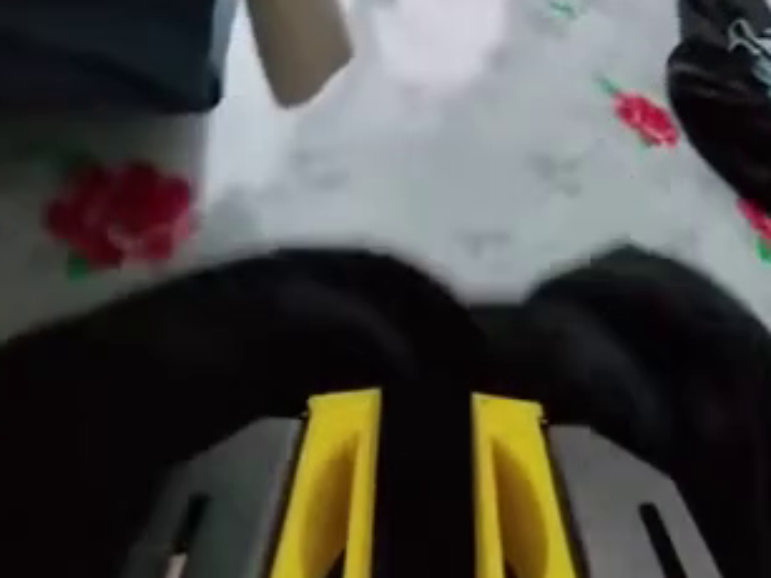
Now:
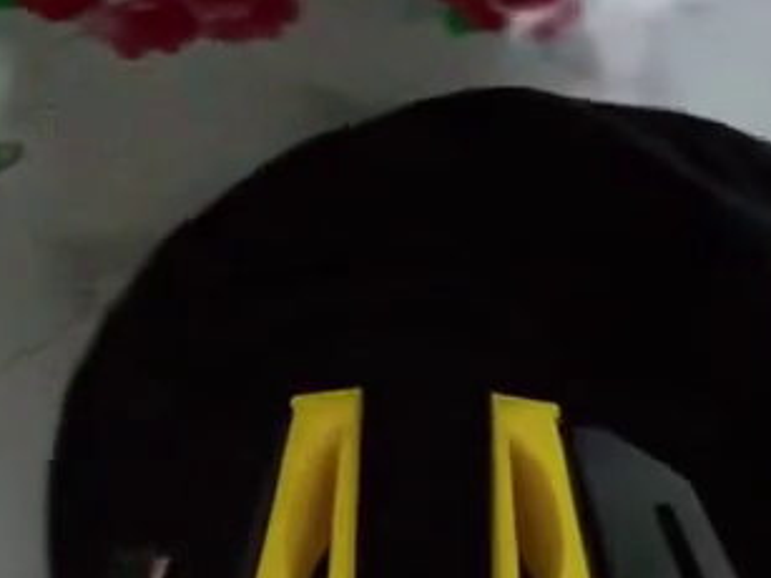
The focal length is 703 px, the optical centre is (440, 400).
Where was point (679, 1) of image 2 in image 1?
[307, 179]
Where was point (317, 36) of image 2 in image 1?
out of view
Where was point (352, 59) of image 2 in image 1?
out of view
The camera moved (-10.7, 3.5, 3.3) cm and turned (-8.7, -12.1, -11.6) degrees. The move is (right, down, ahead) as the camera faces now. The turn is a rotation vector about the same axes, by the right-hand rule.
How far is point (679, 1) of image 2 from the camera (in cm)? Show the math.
Match in image 1: (307, 179)
Lens distortion: too large to triangulate
Estimated depth ≈ 39.3 cm
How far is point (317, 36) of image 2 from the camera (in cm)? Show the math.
Match in image 1: out of view, so can't triangulate
Estimated depth ≈ 30.8 cm
